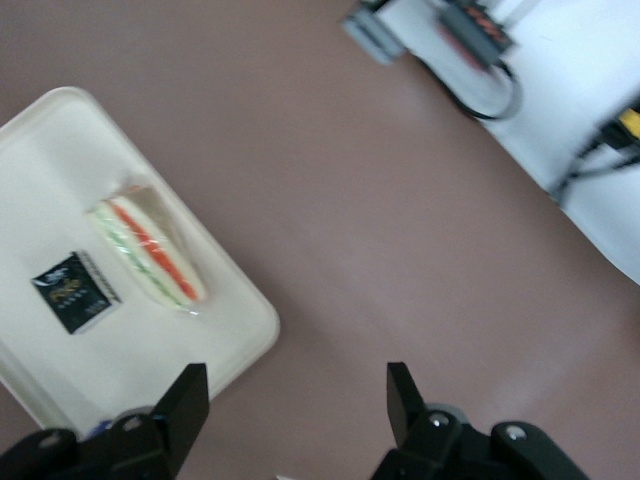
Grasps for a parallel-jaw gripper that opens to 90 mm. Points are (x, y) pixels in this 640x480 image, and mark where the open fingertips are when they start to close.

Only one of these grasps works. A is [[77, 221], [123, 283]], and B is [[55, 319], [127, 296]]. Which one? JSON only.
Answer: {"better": "B", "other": "misses"}

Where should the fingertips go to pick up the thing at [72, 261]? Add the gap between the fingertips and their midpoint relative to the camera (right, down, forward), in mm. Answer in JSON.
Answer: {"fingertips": [[56, 322], [119, 277]], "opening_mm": 82, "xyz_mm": [-260, 66, 421]}

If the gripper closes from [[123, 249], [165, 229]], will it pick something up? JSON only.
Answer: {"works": false, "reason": "too_narrow"}

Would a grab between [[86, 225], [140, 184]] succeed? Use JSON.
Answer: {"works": false, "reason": "off_balance"}

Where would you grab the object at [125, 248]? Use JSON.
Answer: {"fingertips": [[121, 269], [184, 229]]}

